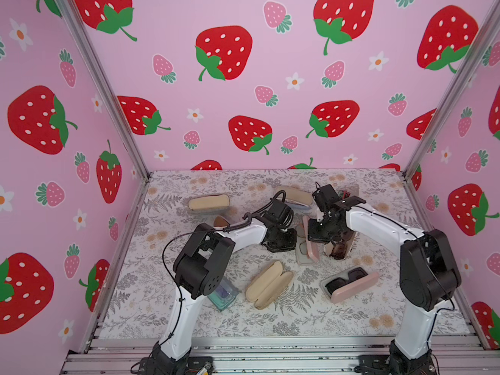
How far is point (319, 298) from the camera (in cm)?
88.7
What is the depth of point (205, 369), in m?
0.735
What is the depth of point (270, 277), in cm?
91.3
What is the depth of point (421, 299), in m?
0.509
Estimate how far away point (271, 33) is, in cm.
84.1
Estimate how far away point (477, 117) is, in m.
0.899
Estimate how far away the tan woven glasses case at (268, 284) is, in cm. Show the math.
Endpoints: (258, 274), (279, 295)
Real size ≈ 9.4 cm
Size in pixels = √((279 - 258)² + (295 - 274)²) = 30 px
Focal length ≈ 280 px
Distance = focal length · real size / size in pixels = 280 · 9.4 / 30 = 87.7 cm
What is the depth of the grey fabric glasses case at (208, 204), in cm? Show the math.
Endpoints: (188, 204), (229, 204)
Real size ≈ 16.6 cm
Size in pixels = 229 - 188 = 41 px
Distance = focal length · real size / size in pixels = 280 · 16.6 / 41 = 113.4 cm
